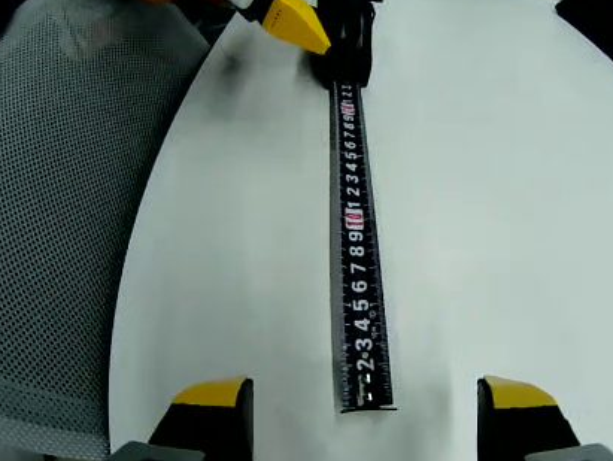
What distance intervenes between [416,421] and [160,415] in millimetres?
143

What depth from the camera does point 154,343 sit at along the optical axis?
170 mm

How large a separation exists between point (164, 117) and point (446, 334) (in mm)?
317

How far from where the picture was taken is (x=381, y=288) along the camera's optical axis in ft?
0.498

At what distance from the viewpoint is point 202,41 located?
1.110 feet

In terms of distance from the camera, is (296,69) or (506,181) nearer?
(506,181)

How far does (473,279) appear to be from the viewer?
158 mm

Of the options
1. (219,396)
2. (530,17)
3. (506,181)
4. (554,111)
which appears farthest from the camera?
(530,17)

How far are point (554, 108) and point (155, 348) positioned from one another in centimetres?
37.9

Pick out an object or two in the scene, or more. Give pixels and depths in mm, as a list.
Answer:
- case [346,32]: 210 mm
- blade [360,240]: 168 mm

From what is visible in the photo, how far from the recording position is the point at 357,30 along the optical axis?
20.9cm

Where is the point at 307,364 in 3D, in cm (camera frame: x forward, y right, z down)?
(15.3, -0.1, 6.9)

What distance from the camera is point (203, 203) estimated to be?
214 millimetres

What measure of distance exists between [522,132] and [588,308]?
0.151 meters

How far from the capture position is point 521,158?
0.193m

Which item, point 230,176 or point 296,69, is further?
point 296,69

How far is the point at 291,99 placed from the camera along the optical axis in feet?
0.839

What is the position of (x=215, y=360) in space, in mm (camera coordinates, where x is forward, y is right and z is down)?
(161, -52, 71)
